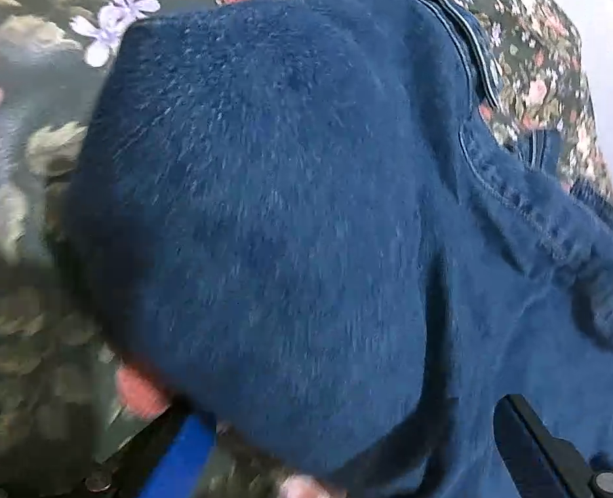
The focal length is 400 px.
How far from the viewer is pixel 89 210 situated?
0.07 m

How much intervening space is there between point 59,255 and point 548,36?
0.63m

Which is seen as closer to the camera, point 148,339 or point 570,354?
point 148,339

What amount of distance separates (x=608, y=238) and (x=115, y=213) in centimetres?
28.4

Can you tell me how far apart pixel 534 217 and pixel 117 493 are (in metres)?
0.24

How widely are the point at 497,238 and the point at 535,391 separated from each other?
9.4 cm

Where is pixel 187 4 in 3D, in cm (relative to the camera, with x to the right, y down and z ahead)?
(-3.8, -7.4, 10.2)

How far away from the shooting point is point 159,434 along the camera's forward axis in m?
0.08

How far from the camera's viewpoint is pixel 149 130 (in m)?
0.07

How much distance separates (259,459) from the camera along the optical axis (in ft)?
0.41

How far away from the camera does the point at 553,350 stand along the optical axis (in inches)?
8.61

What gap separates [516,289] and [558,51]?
46.9cm

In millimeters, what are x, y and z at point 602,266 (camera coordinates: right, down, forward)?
(200, 7, 221)

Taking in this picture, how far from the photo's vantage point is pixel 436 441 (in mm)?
121

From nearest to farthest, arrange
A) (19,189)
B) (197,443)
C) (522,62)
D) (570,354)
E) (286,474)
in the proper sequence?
(19,189) → (197,443) → (286,474) → (570,354) → (522,62)

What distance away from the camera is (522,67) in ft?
1.35

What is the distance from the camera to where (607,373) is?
25.3cm

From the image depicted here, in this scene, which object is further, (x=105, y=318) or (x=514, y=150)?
(x=514, y=150)

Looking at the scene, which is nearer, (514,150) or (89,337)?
(89,337)

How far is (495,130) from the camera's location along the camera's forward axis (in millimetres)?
283

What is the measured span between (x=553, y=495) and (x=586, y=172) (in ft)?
2.08

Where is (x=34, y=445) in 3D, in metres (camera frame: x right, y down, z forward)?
(-0.063, 0.041, 0.067)

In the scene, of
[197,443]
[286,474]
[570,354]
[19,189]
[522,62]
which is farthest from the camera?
[522,62]
